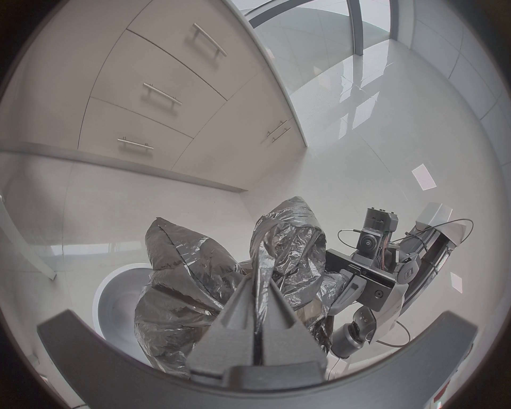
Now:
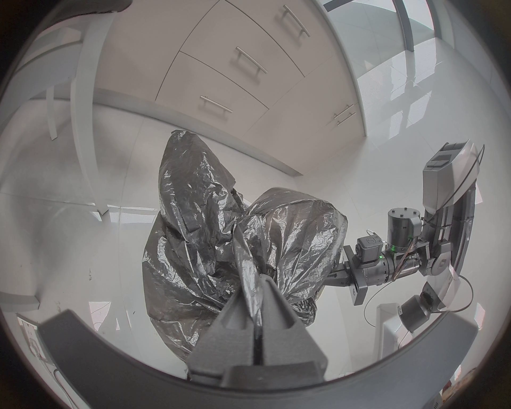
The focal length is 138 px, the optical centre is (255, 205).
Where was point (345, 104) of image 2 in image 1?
[279, 121]
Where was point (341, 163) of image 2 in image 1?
[283, 176]
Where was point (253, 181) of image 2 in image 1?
[191, 211]
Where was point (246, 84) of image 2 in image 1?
[162, 118]
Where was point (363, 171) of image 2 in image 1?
[305, 182]
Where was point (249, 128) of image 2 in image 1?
[177, 159]
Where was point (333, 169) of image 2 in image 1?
[276, 182]
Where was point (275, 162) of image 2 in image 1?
[216, 183]
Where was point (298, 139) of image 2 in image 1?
[233, 161]
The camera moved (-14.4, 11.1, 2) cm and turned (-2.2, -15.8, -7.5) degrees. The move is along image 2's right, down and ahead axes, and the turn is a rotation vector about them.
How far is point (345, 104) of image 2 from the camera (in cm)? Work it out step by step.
Match in image 1: (279, 121)
Lens distortion: too large to triangulate
Estimated depth ~ 59.5 cm
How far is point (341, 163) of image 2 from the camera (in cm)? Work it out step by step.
Match in image 1: (283, 176)
Lens distortion: too large to triangulate
Estimated depth ~ 101.3 cm
